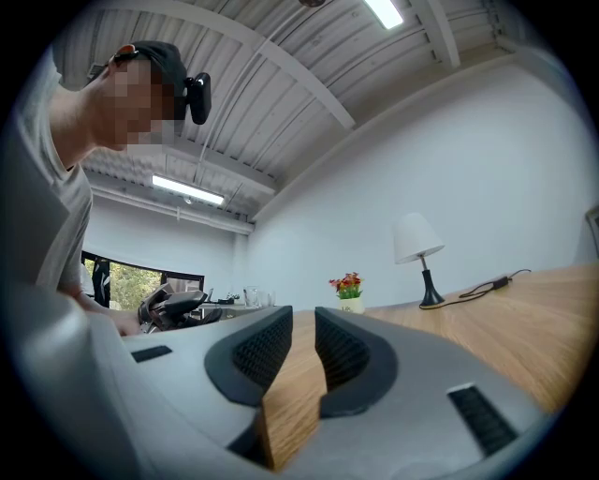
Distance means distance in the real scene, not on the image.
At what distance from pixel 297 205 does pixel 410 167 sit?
1.56m

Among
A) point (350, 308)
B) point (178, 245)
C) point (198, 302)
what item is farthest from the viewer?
point (178, 245)

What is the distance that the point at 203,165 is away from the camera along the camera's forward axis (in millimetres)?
1781

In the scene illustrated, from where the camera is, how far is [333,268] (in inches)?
58.17

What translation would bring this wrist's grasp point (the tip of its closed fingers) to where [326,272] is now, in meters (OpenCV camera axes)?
(0.287, 0.338, 1.434)

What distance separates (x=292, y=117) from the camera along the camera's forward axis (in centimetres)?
155.6

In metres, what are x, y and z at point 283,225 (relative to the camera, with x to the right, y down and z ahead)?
(-0.305, -0.202, 2.350)

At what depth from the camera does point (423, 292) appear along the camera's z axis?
32.28 inches

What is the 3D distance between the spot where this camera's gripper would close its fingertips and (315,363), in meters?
0.18

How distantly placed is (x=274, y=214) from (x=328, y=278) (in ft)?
5.50

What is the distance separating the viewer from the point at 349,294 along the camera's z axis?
1.932 feet

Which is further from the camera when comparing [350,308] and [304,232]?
[304,232]

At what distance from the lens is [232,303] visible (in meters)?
2.23

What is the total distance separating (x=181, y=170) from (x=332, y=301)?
10.809 ft

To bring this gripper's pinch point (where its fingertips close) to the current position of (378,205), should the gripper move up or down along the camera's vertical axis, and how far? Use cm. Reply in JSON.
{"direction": "up", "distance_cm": 35.4}

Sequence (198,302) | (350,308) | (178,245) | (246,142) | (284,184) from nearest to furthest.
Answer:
(198,302)
(350,308)
(246,142)
(284,184)
(178,245)

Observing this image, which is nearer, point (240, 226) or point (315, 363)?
point (315, 363)

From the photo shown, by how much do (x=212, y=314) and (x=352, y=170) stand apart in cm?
176.1

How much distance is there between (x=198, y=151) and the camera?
1656mm

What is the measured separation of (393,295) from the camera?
3.230 ft

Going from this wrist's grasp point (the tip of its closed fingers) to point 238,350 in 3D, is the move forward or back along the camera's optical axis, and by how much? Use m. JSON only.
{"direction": "back", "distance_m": 0.054}

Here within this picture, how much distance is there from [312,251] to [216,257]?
2.71m

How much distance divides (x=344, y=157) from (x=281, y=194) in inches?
50.34

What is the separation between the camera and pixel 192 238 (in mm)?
2926

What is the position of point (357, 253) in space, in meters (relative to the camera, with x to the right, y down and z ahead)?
(0.551, 0.157, 1.307)

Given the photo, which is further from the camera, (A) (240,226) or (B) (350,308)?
(A) (240,226)

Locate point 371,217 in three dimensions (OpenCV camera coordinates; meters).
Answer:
(0.672, -0.196, 1.267)
